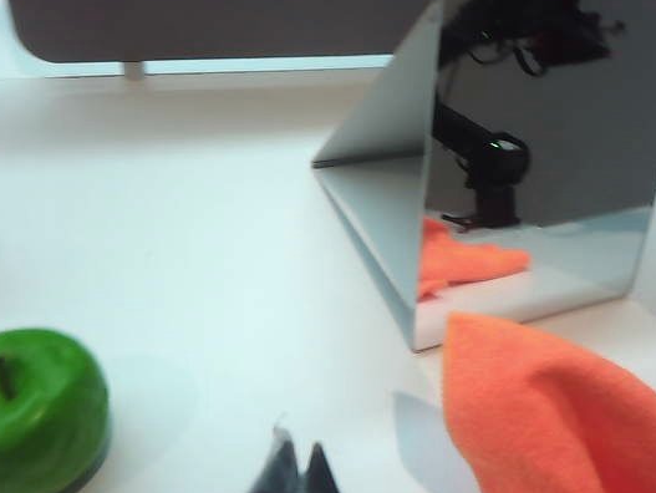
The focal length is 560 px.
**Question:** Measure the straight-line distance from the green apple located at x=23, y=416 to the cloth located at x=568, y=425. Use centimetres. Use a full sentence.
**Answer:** The distance from the green apple located at x=23, y=416 to the cloth located at x=568, y=425 is 24.1 cm.

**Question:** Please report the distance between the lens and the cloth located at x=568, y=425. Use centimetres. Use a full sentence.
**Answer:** The photo places the cloth located at x=568, y=425 at a depth of 24.7 cm.

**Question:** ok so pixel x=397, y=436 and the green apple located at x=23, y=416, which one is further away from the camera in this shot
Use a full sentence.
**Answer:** Comparing pixel x=397, y=436 with the green apple located at x=23, y=416, the object at greater depth is pixel x=397, y=436.

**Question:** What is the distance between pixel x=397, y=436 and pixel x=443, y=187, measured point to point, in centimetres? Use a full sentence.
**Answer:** The distance of pixel x=397, y=436 from pixel x=443, y=187 is about 15.2 cm.

